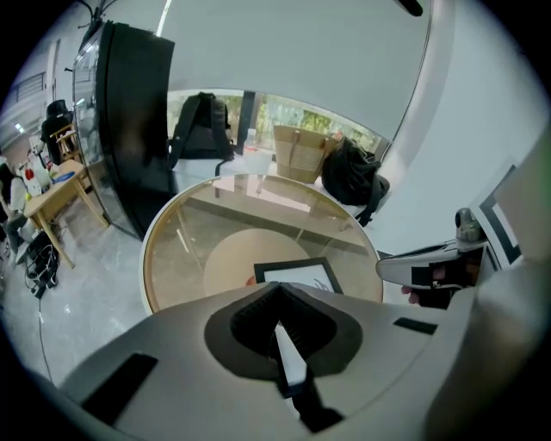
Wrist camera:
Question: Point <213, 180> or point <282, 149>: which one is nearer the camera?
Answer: Point <213, 180>.

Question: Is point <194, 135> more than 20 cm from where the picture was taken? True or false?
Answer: True.

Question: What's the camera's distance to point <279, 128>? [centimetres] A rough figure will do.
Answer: 56 cm.

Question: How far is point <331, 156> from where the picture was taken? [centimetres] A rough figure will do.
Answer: 56 cm.

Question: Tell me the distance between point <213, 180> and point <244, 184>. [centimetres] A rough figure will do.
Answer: 12 cm.

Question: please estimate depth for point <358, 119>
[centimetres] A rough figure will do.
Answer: 53 cm.

